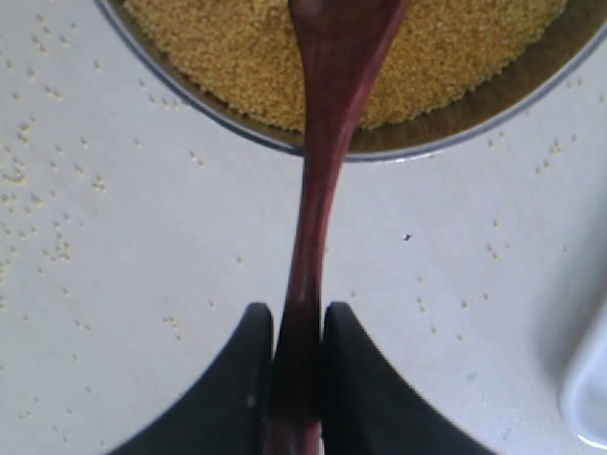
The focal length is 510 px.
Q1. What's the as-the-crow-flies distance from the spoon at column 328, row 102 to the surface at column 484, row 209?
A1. Roughly 122 millimeters.

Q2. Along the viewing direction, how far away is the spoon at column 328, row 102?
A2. Roughly 108 millimeters.

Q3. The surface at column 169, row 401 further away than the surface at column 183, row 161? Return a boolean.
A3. True

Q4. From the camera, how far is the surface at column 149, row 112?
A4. Roughly 188 millimeters.

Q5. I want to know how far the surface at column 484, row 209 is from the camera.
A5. Roughly 207 millimeters.

